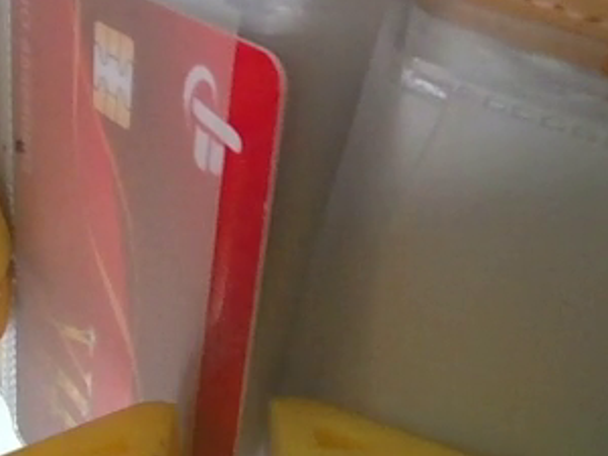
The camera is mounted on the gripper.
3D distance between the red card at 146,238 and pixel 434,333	1.3 inches
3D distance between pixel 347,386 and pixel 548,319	1.0 inches
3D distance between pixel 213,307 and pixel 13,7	2.0 inches
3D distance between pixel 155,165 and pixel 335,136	0.8 inches
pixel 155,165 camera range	3.5 inches
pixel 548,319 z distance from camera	3.1 inches
